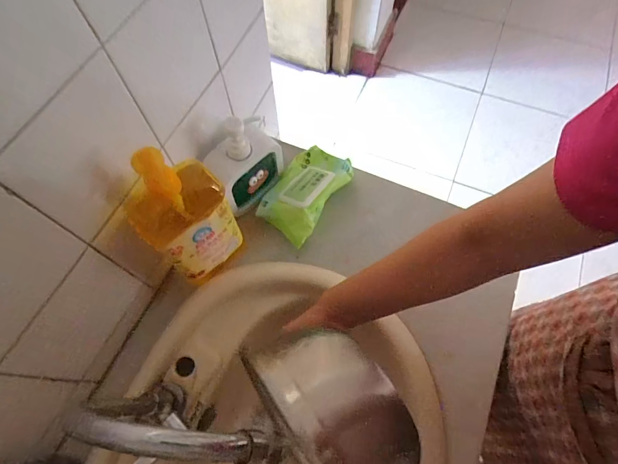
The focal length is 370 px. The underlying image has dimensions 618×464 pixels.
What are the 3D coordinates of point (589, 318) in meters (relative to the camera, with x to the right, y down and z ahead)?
(0.303, 0.093, 0.395)

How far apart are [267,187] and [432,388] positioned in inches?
15.70

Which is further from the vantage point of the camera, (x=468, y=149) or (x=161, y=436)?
(x=468, y=149)

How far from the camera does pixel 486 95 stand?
1540mm

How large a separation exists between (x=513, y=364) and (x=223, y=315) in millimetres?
426

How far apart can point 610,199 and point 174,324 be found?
0.519 m

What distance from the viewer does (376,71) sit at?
1816 mm

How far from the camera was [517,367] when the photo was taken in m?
0.515

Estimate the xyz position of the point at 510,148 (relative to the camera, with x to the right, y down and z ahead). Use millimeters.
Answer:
(862, -357, 1566)

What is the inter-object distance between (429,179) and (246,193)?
0.994 metres

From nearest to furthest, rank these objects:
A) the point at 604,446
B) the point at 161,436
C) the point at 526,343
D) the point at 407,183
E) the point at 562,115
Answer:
the point at 161,436, the point at 604,446, the point at 526,343, the point at 407,183, the point at 562,115

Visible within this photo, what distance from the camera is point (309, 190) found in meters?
0.593

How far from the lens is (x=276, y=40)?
60.81 inches

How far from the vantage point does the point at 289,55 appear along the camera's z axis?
1.605 m

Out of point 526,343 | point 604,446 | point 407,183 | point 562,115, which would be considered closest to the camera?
point 604,446

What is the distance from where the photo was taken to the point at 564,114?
1604 millimetres

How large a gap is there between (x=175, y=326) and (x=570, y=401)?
0.491 meters

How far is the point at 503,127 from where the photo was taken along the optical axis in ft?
5.093

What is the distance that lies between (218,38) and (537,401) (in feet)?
2.448

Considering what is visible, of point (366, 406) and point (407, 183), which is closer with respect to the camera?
point (366, 406)

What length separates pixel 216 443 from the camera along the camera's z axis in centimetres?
24.2

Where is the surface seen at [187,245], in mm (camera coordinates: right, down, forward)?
(-154, 17, 465)

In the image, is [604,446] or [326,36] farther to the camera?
[326,36]
